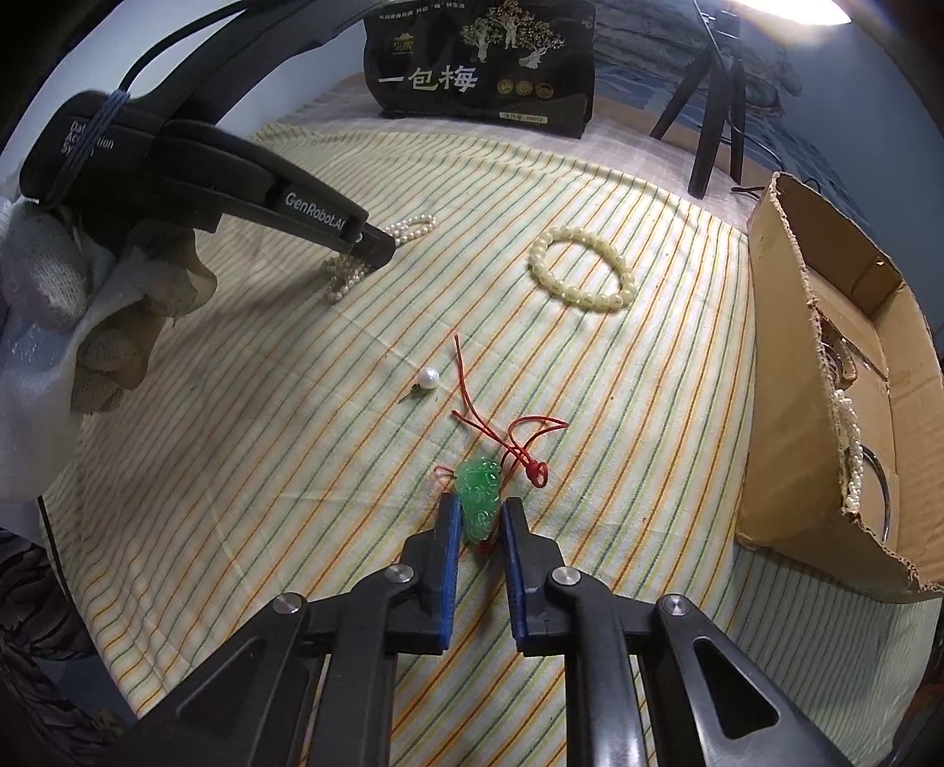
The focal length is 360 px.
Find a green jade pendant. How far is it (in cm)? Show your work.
Location: (477, 478)
Endpoints: (476, 458), (478, 543)
Size in pixels = √((478 − 476)² + (543 − 458)²) = 85 px
Actual size ≈ 3.0 cm
Distance = focal length × actual size / size in pixels = 360 × 3.0 / 85 = 12.7 cm
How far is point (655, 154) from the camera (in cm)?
25.8
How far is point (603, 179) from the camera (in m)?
0.22
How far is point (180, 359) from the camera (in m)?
0.16
